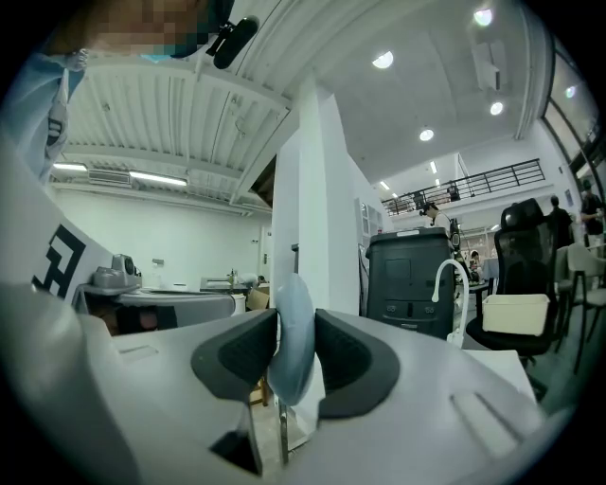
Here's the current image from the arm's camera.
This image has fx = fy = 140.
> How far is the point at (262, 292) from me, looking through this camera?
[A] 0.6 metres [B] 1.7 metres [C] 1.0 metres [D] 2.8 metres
[B] 1.7 metres
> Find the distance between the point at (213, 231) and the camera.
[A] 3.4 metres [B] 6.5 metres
[A] 3.4 metres
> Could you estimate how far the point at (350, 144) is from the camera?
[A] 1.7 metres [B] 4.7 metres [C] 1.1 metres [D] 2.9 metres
[B] 4.7 metres
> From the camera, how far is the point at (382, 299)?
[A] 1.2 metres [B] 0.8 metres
[B] 0.8 metres
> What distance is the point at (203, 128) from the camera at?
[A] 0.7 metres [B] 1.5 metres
[B] 1.5 metres
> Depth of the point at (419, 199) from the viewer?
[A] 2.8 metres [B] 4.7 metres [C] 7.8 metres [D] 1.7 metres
[B] 4.7 metres
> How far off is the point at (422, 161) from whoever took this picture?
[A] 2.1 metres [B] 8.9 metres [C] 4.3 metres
[C] 4.3 metres
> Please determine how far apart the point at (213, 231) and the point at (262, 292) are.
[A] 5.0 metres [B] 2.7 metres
[B] 2.7 metres
